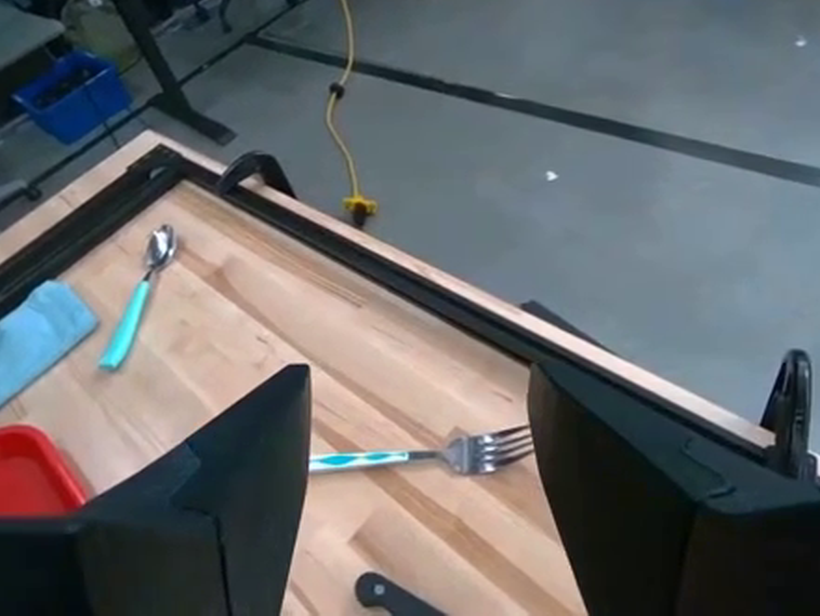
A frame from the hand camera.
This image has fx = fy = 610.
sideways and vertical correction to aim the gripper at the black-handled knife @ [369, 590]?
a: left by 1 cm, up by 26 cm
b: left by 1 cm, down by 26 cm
b
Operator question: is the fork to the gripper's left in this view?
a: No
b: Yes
a
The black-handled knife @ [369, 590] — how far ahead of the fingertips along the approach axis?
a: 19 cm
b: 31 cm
a
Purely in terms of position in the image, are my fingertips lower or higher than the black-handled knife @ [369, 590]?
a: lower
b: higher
b
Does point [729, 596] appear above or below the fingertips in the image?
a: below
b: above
a
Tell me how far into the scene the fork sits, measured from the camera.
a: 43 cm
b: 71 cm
a
